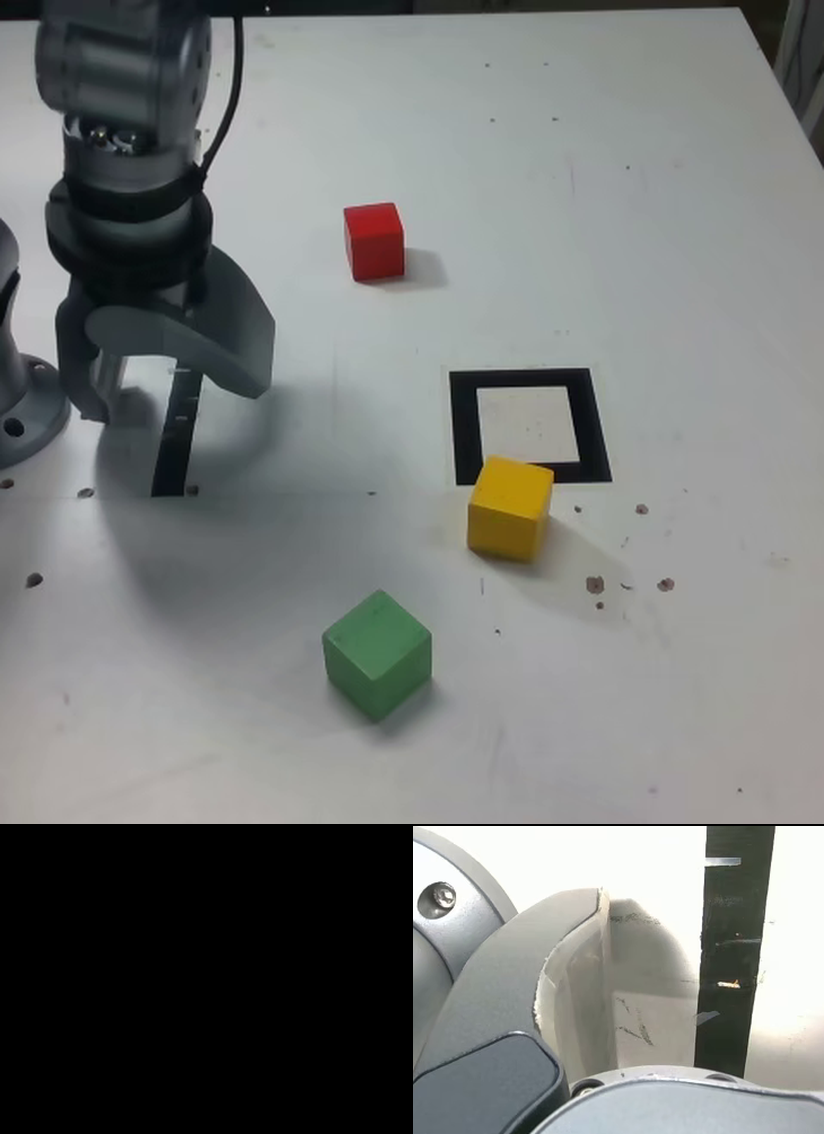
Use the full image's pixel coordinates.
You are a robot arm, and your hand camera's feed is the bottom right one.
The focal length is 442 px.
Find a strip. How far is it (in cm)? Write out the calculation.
Pixel: (740, 890)
Endpoints: (703, 902), (764, 910)
Size in the image = √((764 − 703)² + (910 − 902)²) = 62 px
True size ≈ 2.0 cm
Distance from the camera = focal length × true size / size in the image = 442 × 2.0 / 62 = 14.3 cm
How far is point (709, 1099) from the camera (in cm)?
5.7
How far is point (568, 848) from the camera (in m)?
0.152
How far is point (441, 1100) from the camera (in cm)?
6.6
